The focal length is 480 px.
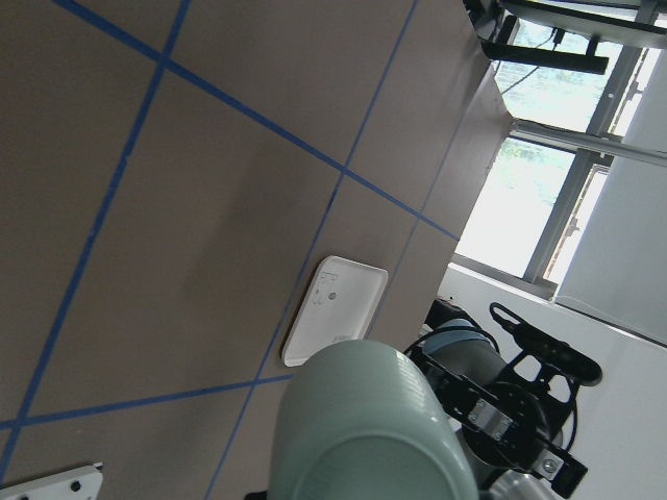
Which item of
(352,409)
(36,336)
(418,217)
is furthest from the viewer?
(418,217)

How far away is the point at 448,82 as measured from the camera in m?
1.017

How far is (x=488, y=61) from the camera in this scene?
1.144m

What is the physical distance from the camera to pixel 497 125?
4.516ft

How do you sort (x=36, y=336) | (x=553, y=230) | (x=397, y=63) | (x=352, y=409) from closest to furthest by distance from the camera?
1. (x=352, y=409)
2. (x=36, y=336)
3. (x=397, y=63)
4. (x=553, y=230)

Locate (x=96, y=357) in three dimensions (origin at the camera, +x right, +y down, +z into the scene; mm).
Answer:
(-270, 120, 550)

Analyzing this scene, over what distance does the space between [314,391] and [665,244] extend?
2652 mm

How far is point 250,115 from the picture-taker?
60.0cm

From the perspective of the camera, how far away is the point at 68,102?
42.1cm

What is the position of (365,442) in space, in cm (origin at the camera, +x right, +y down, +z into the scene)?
(0.9, 5.5, 14.0)

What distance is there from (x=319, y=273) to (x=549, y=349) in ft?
1.598

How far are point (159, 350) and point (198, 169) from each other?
9.56 inches

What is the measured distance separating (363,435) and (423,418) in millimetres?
24

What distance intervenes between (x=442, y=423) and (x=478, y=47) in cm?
108.1

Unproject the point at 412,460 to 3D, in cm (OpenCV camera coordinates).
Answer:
(2.3, 6.0, 13.9)

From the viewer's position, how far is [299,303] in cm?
86.9

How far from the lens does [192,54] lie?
1.646ft

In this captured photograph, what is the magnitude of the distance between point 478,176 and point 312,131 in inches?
32.99

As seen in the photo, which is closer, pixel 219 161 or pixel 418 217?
pixel 219 161

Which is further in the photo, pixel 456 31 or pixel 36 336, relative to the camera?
pixel 456 31

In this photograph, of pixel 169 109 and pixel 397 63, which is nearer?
pixel 169 109

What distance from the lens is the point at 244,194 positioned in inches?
25.41

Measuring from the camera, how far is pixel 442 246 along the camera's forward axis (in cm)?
139.5
